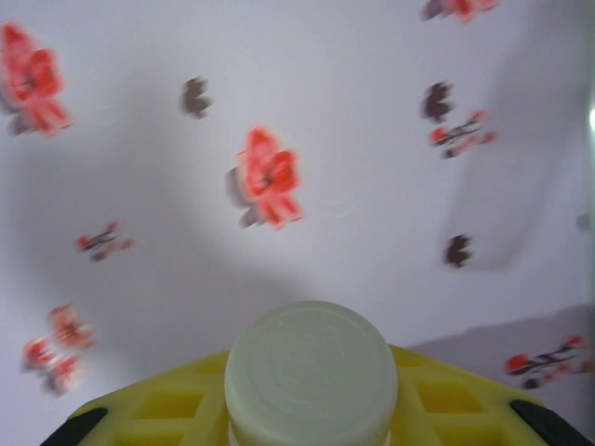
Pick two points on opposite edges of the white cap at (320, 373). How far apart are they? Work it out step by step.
Actual size ≈ 3.0 cm
Edges: (225, 373), (396, 373)
Size in pixels = 396 - 225 = 171 px
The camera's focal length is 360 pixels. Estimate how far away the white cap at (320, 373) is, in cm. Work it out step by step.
Depth = focal length * actual size / size in pixels = 360 * 3.0 / 171 = 6.3 cm
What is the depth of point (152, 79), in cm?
40.0
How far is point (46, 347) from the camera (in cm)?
50.0
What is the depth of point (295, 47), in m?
0.387
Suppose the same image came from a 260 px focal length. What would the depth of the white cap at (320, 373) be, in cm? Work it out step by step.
Depth = focal length * actual size / size in pixels = 260 * 3.0 / 171 = 4.6 cm
